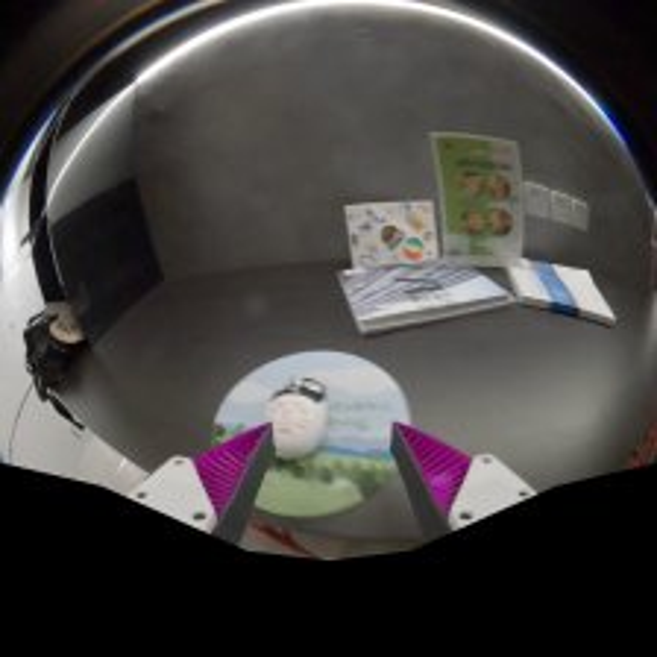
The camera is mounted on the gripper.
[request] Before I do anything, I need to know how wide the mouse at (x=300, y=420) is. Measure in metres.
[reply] 0.056
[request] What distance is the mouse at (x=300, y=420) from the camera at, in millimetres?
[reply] 224
